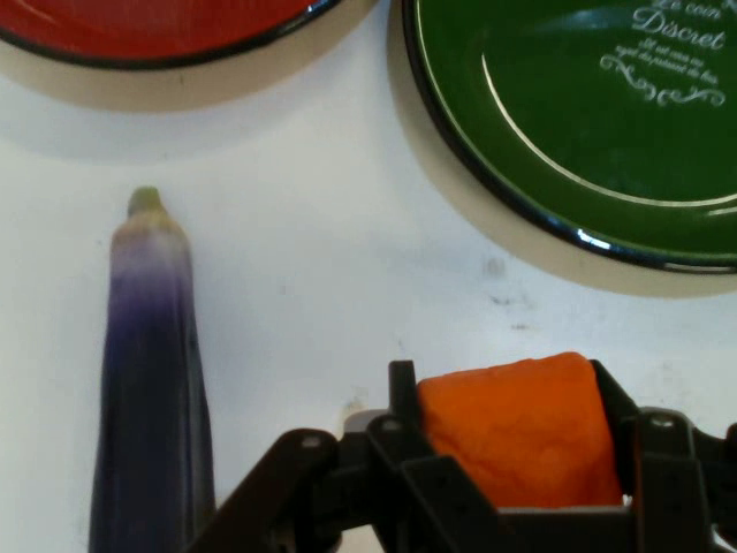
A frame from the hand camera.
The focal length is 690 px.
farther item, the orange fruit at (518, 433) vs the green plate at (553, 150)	green plate
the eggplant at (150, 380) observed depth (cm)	27
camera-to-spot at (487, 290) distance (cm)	29
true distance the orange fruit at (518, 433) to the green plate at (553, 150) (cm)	18
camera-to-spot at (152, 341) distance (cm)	27
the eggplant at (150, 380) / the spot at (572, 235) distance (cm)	17
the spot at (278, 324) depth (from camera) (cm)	29
